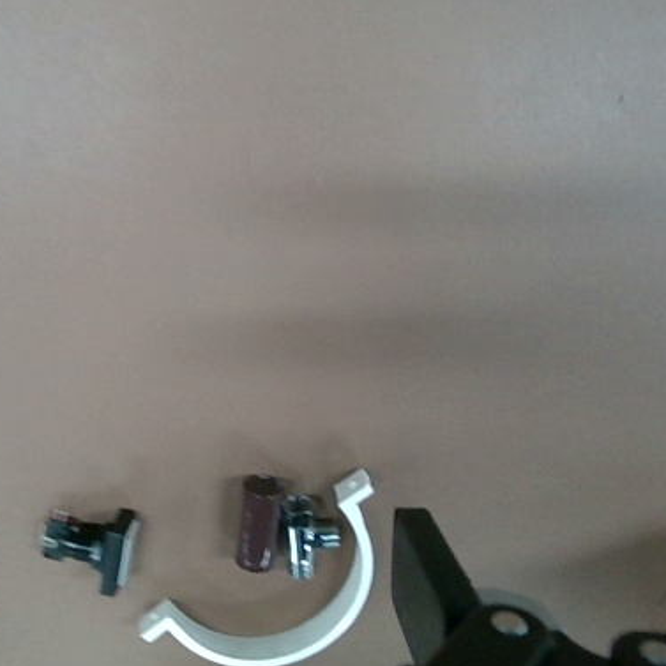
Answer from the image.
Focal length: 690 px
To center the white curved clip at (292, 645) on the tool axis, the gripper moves 5 centimetres right and 23 centimetres down.
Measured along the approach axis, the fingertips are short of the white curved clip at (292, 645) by 32 centimetres.
